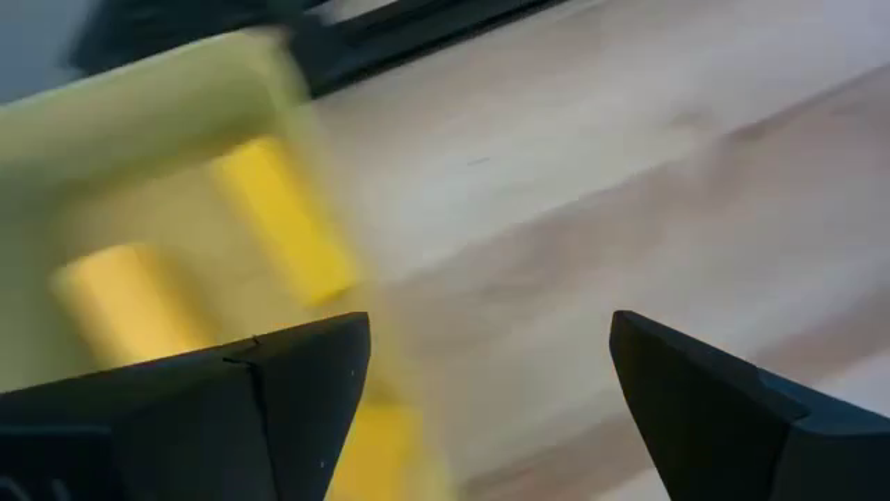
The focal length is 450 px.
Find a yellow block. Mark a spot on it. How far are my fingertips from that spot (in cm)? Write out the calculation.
Where the fingertips would meet: at (491, 334), depth: about 11.0 cm
Yellow block: at (270, 194), depth: about 19.5 cm
Forward = object depth - fingertip depth = 19.5 - 11.0 = 8.5 cm
Right of the fingertips: about -8.8 cm
Down from the fingertips: about -4.6 cm
Distance = sqrt(forward^2 + right^2 + down^2) = sqrt(8.5^2 + (-8.8)^2 + (-4.6)^2) = 13.1 cm
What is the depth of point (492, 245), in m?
0.22
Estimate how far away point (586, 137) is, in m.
0.22
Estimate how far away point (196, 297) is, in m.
0.20
